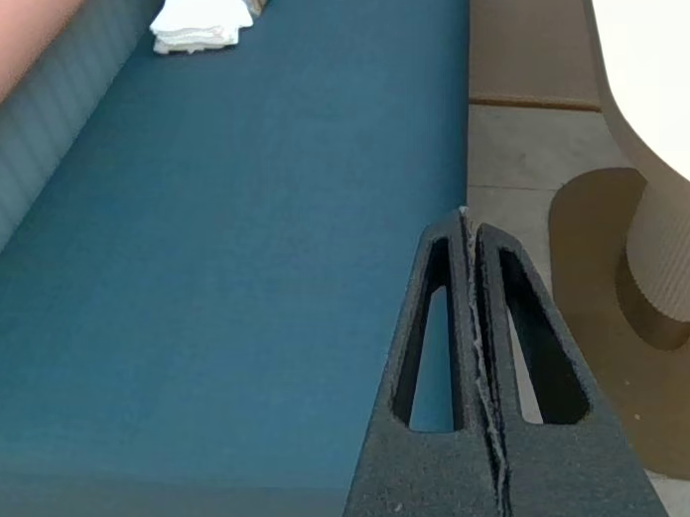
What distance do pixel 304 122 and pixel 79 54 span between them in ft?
1.021

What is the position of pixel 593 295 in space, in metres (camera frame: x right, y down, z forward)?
(0.466, 0.067, 1.173)

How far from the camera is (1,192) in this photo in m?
0.775

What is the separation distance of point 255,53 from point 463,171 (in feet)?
1.290

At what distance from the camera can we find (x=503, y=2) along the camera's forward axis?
4.754 feet

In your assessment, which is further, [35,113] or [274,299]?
[35,113]

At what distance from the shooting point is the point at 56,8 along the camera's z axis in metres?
0.764

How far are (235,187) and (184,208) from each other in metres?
0.066

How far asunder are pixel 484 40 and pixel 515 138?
0.799ft

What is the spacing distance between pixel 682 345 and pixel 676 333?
57 mm

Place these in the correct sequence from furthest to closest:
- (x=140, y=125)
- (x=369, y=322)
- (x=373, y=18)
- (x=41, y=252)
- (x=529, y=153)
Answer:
(x=529, y=153) > (x=373, y=18) > (x=140, y=125) > (x=41, y=252) > (x=369, y=322)

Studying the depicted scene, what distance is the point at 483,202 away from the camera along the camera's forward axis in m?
1.401

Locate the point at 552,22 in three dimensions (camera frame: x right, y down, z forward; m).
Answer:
(0.484, -0.550, 1.464)

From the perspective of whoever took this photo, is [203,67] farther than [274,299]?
Yes

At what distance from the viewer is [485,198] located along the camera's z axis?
1414 millimetres

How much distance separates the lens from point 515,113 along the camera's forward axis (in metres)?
1.614

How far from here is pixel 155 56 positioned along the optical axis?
3.347 ft

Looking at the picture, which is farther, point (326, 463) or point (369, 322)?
point (369, 322)

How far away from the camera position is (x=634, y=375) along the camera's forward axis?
3.464ft

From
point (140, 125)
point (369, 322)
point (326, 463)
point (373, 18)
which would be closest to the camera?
point (326, 463)

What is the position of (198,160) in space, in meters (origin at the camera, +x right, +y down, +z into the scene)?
(-0.184, -0.126, 0.849)

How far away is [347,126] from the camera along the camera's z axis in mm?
874

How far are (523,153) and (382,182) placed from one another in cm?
82.2
